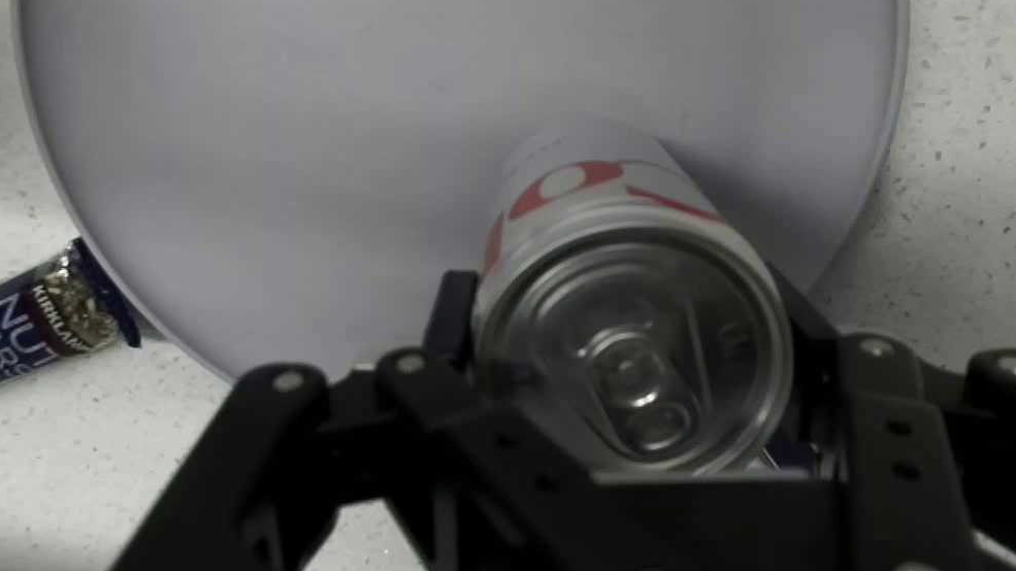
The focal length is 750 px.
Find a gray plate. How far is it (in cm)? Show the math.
Pixel: (312, 30)
Opposite edges: (34, 120), (893, 120)
Apparent size = 893 - 34 = 859 px
True size ≈ 26.6 cm
Distance = focal length × true size / apparent size = 750 × 26.6 / 859 = 23.2 cm
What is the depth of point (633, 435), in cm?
14.5
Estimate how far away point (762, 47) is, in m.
0.225
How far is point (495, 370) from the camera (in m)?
0.145
